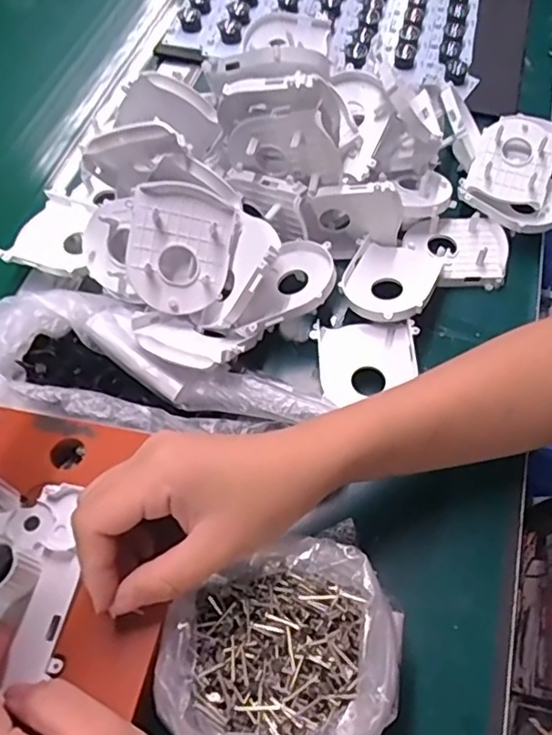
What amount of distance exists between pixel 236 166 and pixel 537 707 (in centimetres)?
39.7

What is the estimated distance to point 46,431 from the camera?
340 millimetres

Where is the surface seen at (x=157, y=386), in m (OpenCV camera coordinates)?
(-0.073, 0.013, 0.390)

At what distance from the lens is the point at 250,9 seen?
0.63m

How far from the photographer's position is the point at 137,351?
398mm

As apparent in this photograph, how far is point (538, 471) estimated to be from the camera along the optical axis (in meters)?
0.37

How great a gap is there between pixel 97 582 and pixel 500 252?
14.64 inches

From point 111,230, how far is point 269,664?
297 millimetres

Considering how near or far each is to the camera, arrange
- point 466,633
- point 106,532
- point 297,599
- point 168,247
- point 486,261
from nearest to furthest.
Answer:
point 106,532 < point 297,599 < point 466,633 < point 168,247 < point 486,261

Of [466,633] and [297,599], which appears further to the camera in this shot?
[466,633]

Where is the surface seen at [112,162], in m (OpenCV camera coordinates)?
(-0.113, -0.145, 0.447)

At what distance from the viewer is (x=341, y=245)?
0.47 meters

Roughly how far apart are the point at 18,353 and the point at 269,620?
24.8cm

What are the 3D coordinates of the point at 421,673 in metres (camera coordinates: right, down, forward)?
(0.083, 0.173, 0.322)

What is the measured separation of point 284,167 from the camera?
17.75 inches

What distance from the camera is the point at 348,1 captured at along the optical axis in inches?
25.20

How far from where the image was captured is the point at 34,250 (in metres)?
0.47

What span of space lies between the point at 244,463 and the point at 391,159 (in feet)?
1.00

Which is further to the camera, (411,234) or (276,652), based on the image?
(411,234)

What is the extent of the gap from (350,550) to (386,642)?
4.3 centimetres

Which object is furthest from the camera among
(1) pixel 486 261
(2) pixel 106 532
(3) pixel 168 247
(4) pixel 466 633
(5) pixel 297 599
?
(1) pixel 486 261

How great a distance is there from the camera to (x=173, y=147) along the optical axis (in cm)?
41.1
